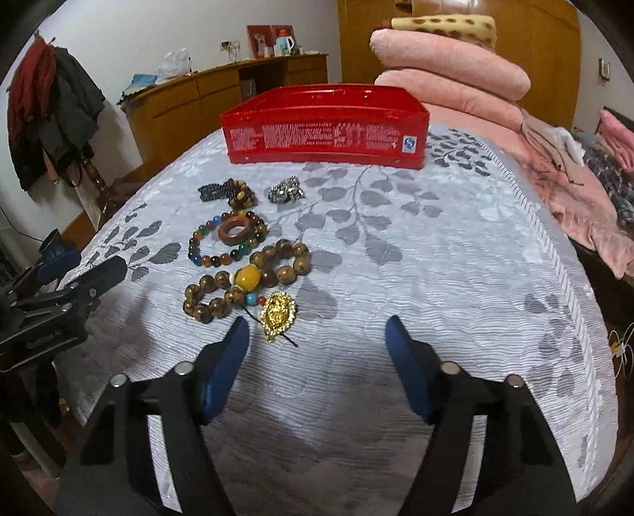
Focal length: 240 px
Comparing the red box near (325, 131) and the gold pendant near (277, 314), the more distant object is the red box.
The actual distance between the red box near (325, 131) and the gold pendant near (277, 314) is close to eight inches.
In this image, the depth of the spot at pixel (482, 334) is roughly four inches.
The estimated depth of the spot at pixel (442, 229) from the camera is seven inches.
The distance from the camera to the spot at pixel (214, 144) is fourteen inches.
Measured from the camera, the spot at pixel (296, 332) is five inches away.
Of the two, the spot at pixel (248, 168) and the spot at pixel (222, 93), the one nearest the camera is the spot at pixel (248, 168).
